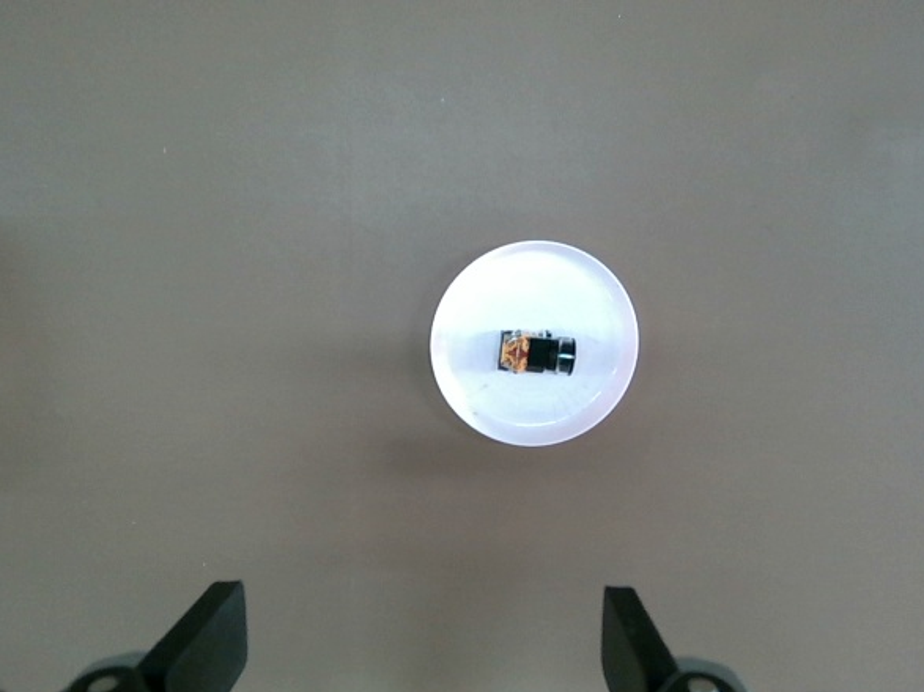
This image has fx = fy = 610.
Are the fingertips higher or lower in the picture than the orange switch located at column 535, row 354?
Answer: lower
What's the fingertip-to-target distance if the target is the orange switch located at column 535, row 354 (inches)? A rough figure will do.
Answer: 15
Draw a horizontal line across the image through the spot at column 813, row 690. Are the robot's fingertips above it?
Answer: yes
